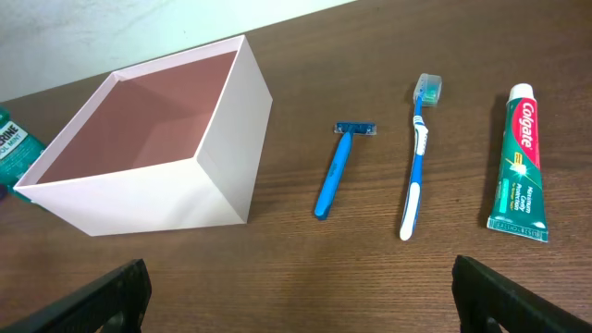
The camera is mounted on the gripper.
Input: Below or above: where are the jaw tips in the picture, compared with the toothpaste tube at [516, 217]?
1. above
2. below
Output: 2. below
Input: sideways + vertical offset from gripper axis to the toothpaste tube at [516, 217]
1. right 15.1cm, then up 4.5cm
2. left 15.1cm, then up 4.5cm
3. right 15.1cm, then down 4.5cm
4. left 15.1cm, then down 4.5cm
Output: 3. right 15.1cm, then down 4.5cm
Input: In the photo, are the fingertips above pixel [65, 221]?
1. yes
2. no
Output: 2. no
